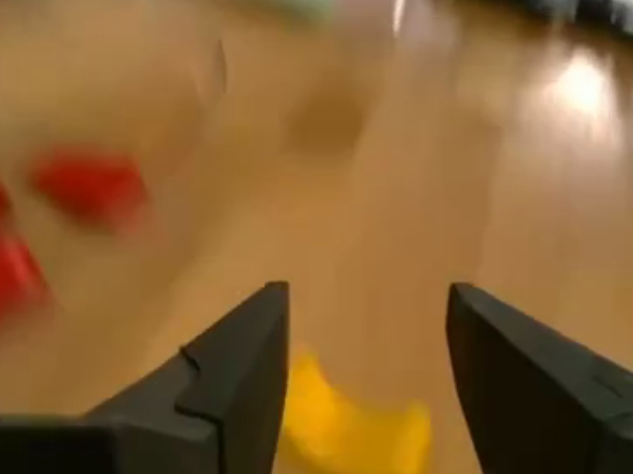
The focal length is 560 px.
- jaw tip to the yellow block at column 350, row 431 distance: 16.1 cm
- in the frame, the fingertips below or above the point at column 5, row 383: above
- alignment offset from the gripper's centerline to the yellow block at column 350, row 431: right by 0.7 cm; down by 12.1 cm
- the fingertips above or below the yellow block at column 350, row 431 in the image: above
